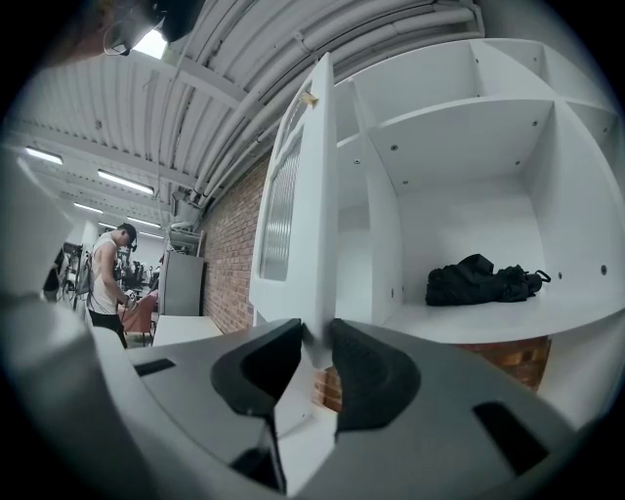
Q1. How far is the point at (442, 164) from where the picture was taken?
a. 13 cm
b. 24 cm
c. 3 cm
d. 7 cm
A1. b

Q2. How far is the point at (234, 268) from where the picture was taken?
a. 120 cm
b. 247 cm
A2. a

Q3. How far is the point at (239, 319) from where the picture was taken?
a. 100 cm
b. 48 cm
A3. a

